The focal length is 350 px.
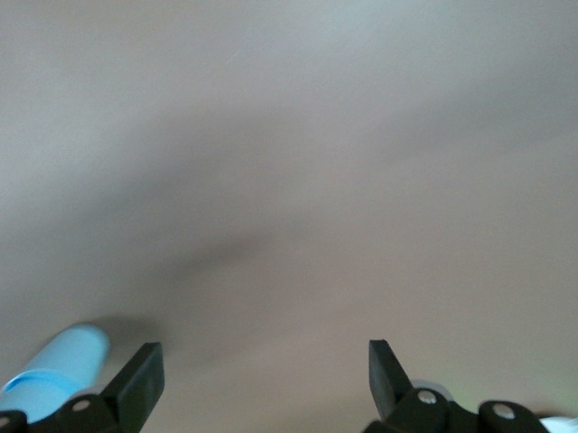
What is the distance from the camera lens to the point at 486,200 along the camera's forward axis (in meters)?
0.387

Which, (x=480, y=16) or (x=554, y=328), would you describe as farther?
(x=554, y=328)

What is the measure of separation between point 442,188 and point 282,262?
0.196 metres

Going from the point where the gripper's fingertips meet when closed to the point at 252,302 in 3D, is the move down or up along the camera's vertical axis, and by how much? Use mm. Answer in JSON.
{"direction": "down", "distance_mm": 43}

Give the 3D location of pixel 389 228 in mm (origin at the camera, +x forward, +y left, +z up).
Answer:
(396, -112, -12)

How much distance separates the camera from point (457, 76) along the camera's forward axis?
33.5 centimetres

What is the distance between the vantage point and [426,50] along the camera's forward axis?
1.066 ft

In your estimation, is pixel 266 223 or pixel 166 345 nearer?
pixel 266 223

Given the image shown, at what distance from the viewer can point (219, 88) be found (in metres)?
0.329

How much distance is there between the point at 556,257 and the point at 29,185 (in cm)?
60.3

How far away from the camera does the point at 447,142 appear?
360 millimetres

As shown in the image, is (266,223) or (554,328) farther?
(554,328)

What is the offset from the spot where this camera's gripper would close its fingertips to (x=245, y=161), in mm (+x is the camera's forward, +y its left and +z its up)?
(194, 36, 117)

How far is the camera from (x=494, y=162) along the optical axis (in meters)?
0.370

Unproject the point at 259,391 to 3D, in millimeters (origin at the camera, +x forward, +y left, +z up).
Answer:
(482, 44, -240)

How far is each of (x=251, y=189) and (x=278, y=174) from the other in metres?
0.033

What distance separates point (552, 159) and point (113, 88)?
0.453 metres

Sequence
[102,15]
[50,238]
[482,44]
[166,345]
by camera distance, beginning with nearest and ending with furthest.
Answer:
[102,15] < [482,44] < [50,238] < [166,345]

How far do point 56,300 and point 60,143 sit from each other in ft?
0.618

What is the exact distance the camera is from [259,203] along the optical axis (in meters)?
0.376

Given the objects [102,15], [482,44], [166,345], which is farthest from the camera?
[166,345]

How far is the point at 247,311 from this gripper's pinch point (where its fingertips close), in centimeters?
27.5

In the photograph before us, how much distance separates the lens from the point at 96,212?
0.371 meters

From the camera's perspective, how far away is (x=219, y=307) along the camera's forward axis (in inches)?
16.75

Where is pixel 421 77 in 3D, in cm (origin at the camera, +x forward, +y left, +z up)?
(33.4, -12.5, 13.6)

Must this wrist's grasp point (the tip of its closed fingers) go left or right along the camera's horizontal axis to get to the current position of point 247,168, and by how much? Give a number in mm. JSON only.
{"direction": "left", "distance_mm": 34}
